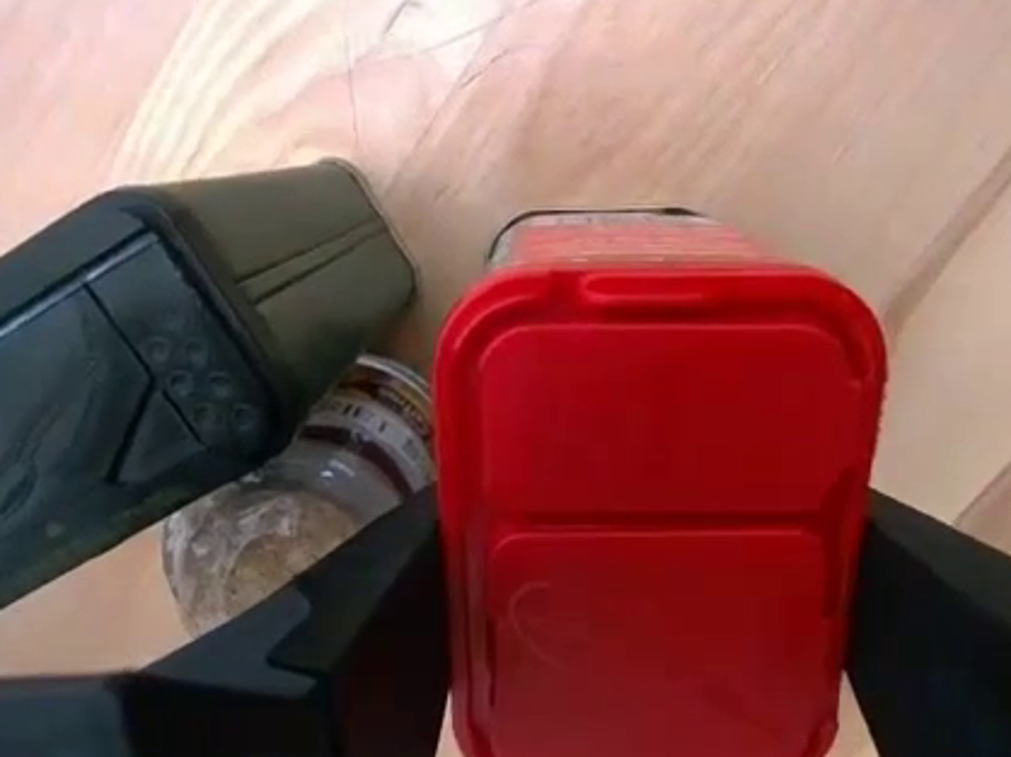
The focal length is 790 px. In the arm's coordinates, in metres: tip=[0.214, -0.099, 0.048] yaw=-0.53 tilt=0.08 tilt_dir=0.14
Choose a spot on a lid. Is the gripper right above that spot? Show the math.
Lid: at (465, 617)
Spot straight below the gripper: (628, 519)
Error right in the picture ≈ -0.021 m
Error up in the picture ≈ 0.000 m
Picture right, in the arm's axes = (cos(yaw), sin(yaw)) = (cos(-0.53), sin(-0.53)) = (0.863, -0.506)
Picture up, in the arm's axes = (-sin(yaw), cos(yaw)) = (0.506, 0.863)
Move = error right · picture right + error up · picture up = -0.021 · (0.863, -0.506) + 0.000 · (0.506, 0.863) = (-0.018, 0.011) m
Goal = tip + move = (0.214, -0.099) + (-0.018, 0.011) = (0.196, -0.088) m
Length of the move = √((-0.018)² + 0.011²) = 0.021 m
Lined up (within 0.02 m)? 0.021 ≥ 0.02, so no
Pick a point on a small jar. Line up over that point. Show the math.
Small jar: at (320, 484)
Spot straight below the gripper: (628, 519)
Error right in the picture ≈ -0.043 m
Error up in the picture ≈ 0.004 m
Picture right, in the arm's axes = (cos(yaw), sin(yaw)) = (cos(-0.53), sin(-0.53)) = (0.863, -0.506)
Picture up, in the arm's axes = (-sin(yaw), cos(yaw)) = (0.506, 0.863)
Move = error right · picture right + error up · picture up = -0.043 · (0.863, -0.506) + 0.004 · (0.506, 0.863) = (-0.035, 0.025) m
Goal = tip + move = (0.214, -0.099) + (-0.035, 0.025) = (0.179, -0.074) m
Length of the move = √((-0.035)² + 0.025²) = 0.043 m
Lined up before the move (within 0.02 m)? 0.043 ≥ 0.02, so no
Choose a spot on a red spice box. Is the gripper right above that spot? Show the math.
Red spice box: at (659, 497)
Spot straight below the gripper: (628, 519)
Error right in the picture ≈ -0.001 m
Error up in the picture ≈ 0.015 m
Picture right, in the arm's axes = (cos(yaw), sin(yaw)) = (cos(-0.53), sin(-0.53)) = (0.863, -0.506)
Picture up, in the arm's axes = (-sin(yaw), cos(yaw)) = (0.506, 0.863)
Move = error right · picture right + error up · picture up = -0.001 · (0.863, -0.506) + 0.015 · (0.506, 0.863) = (0.007, 0.013) m
Goal = tip + move = (0.214, -0.099) + (0.007, 0.013) = (0.221, -0.086) m
Length of the move = √(0.007² + 0.013²) = 0.015 m
Lined up (within 0.02 m)? 0.015 < 0.02, so yes
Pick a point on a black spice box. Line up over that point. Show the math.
Black spice box: at (64, 400)
Spot straight below the gripper: (628, 519)
Error right in the picture ≈ -0.060 m
Error up in the picture ≈ 0.026 m
Picture right, in the arm's axes = (cos(yaw), sin(yaw)) = (cos(-0.53), sin(-0.53)) = (0.863, -0.506)
Picture up, in the arm's axes = (-sin(yaw), cos(yaw)) = (0.506, 0.863)
Move = error right · picture right + error up · picture up = -0.060 · (0.863, -0.506) + 0.026 · (0.506, 0.863) = (-0.039, 0.053) m
Goal = tip + move = (0.214, -0.099) + (-0.039, 0.053) = (0.175, -0.046) m
Length of the move = √((-0.039)² + 0.053²) = 0.066 m
Lined up before the move (within 0.02 m)? 0.066 ≥ 0.02, so no
